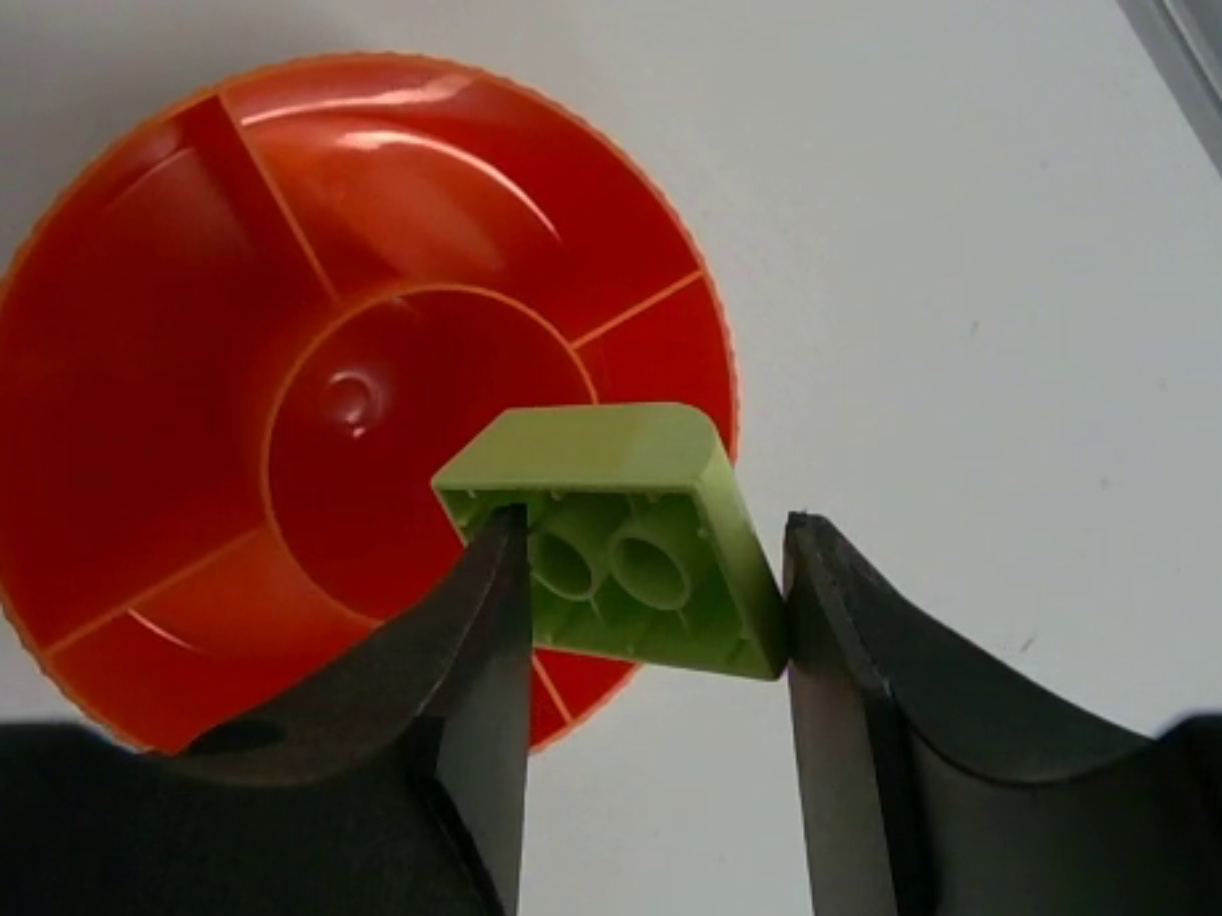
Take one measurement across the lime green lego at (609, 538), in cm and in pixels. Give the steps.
True size ≈ 3.5 cm
Opposite edges: (609, 406), (609, 656)
Size in the image = 656 - 406 = 250 px
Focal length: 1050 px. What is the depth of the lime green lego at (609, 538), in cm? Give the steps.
Distance from the camera = focal length · true size / size in the image = 1050 · 3.5 / 250 = 14.7 cm
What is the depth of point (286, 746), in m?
0.068
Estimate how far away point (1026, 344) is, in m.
0.411
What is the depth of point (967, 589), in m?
0.410
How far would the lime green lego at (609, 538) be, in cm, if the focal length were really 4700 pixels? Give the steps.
Distance from the camera = focal length · true size / size in the image = 4700 · 3.5 / 250 = 65.8 cm
